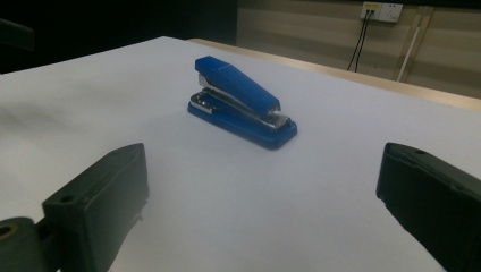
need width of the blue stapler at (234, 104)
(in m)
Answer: About 0.06 metres, judging by the image.
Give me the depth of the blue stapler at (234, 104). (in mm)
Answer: Around 269 millimetres.
